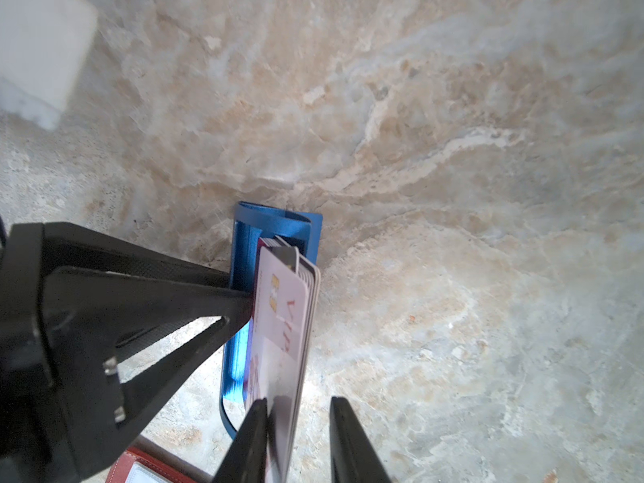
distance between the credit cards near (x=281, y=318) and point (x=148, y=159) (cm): 11.8
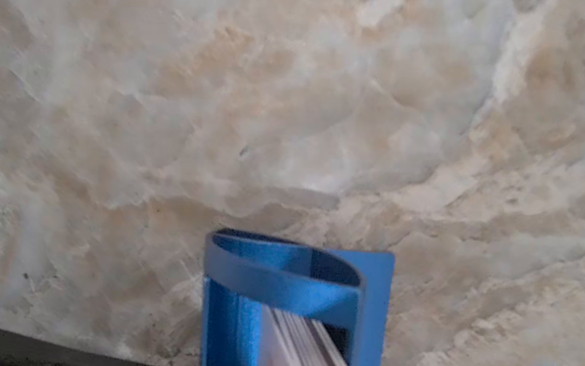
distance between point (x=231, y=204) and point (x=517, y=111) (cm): 7.2
